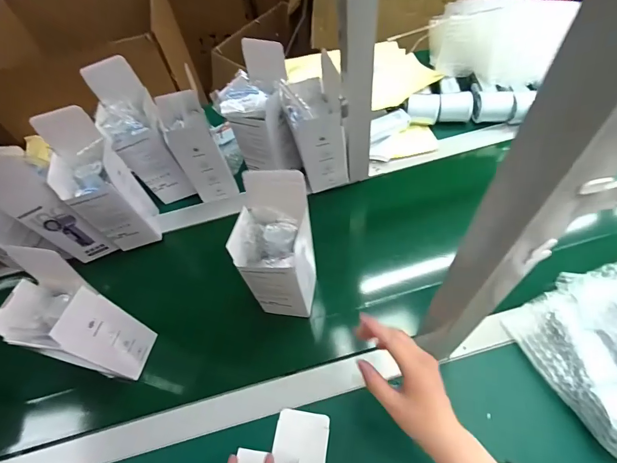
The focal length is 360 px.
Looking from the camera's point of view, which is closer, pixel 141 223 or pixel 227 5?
pixel 141 223

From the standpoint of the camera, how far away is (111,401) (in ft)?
2.361

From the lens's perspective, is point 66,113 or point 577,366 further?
point 66,113

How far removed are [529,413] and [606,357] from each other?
4.63 inches

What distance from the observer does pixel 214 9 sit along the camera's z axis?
5.296 feet

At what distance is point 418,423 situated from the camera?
1.081 feet

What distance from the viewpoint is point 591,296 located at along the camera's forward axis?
468mm

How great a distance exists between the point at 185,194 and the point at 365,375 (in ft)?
1.545

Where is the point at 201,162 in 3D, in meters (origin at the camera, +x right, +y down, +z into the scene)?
(-0.175, -0.112, 0.590)

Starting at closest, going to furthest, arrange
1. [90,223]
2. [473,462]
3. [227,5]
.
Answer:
[473,462]
[90,223]
[227,5]

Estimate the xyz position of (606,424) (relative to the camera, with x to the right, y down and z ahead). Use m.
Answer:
(0.331, 0.214, 0.403)

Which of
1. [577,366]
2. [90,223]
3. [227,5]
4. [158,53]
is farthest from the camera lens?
[227,5]

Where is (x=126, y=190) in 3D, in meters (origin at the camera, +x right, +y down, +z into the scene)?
(-0.278, -0.063, 0.554)

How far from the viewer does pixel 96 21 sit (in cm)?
83.7

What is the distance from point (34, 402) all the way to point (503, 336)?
772 mm

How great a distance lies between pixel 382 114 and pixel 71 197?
55.6 centimetres

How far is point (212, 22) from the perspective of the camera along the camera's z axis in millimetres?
1652

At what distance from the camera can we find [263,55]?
53.2cm

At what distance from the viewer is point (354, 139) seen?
0.601 m

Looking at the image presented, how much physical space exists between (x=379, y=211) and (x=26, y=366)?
0.725 metres

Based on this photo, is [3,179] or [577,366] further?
[3,179]

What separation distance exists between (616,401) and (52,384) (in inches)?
33.61

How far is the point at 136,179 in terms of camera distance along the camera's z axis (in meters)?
0.617
